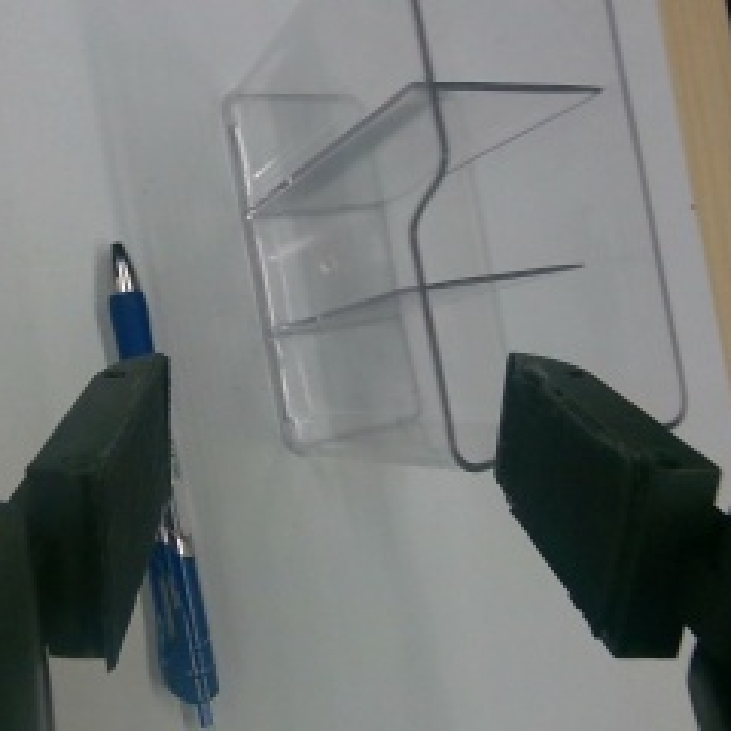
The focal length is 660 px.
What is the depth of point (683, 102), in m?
0.370
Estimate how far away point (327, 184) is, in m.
0.182
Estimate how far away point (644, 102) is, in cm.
32.6
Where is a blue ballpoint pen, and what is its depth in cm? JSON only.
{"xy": [184, 650], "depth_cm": 19.8}
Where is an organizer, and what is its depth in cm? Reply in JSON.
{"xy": [449, 223], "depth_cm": 26.5}
